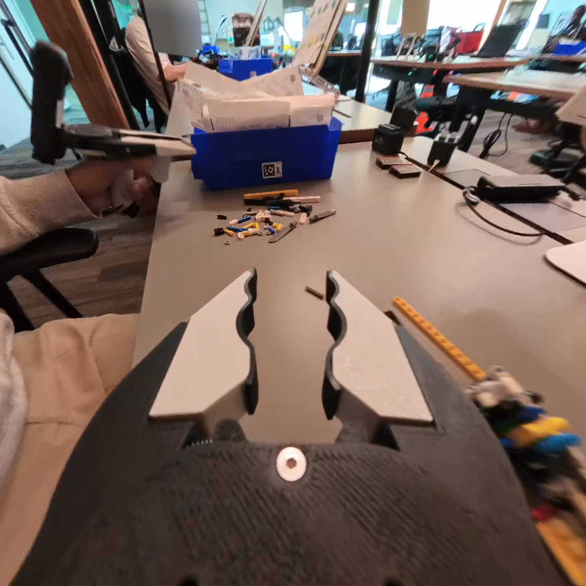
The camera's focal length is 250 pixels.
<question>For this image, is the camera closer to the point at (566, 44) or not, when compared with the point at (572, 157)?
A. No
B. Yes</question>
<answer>A. No</answer>
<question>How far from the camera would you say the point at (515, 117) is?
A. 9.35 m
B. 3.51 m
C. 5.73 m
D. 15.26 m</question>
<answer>B. 3.51 m</answer>
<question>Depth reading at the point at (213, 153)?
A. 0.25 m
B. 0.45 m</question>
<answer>B. 0.45 m</answer>
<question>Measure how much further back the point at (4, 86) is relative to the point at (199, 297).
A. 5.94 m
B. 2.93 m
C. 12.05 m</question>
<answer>B. 2.93 m</answer>
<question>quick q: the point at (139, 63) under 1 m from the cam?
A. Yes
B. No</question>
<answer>B. No</answer>
